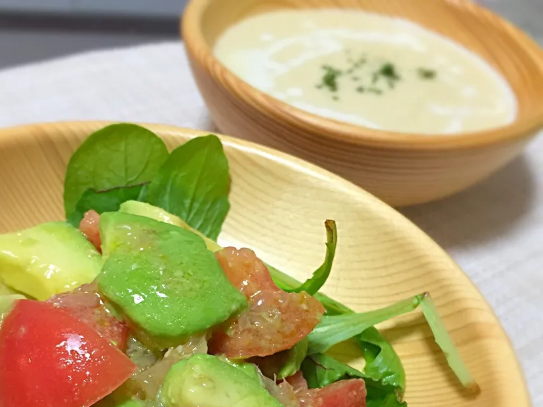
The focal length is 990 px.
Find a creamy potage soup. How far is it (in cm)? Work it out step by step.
Pixel: (366, 71)
Edges: (220, 40), (516, 103)
Size in the image = √((516 - 220)² + (103 - 40)²) = 303 px
Physical size ≈ 11.6 cm
Depth = focal length · physical size / size in the image = 990 · 11.6 / 303 = 37.9 cm
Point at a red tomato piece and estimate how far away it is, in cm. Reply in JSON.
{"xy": [50, 368], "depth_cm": 20.9}
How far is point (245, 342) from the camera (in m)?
0.224
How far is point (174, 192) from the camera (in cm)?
27.2
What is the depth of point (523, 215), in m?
0.336
